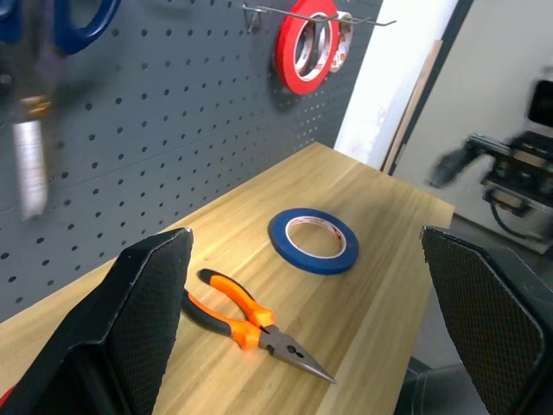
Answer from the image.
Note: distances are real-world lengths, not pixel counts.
Determine the distance from point (82, 214) to point (487, 277).
Around 29.8 cm.
Determine the distance from point (222, 365) to point (372, 198).
Around 38.4 cm.
Determine the distance from point (252, 124) to point (333, 316).
Around 25.6 cm.
Range to point (372, 198)?
Around 57.1 cm.
What's the camera's distance to point (333, 316)?
Around 35.3 cm.
Farther one, point (252, 124) or point (487, 277)?
Point (252, 124).
Does point (222, 365) lie beyond 40 cm of the camera?
No.
Need to know the nearer one: point (164, 314) or point (82, 214).
Point (164, 314).
